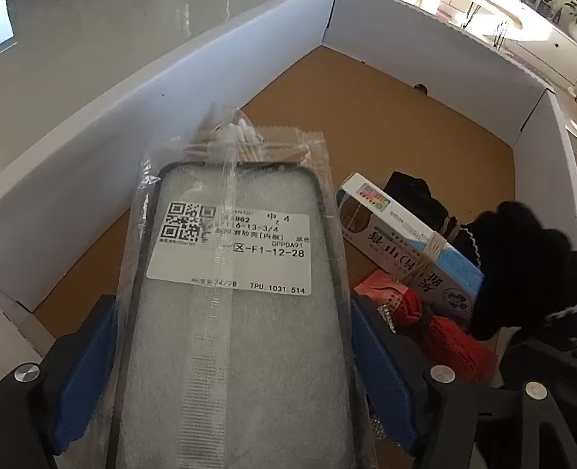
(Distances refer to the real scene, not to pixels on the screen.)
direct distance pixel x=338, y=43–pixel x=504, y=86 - 22.3 cm
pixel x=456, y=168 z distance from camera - 34.6 cm
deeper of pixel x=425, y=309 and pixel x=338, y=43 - Pixel x=338, y=43
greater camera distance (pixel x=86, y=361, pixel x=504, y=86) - Pixel x=504, y=86
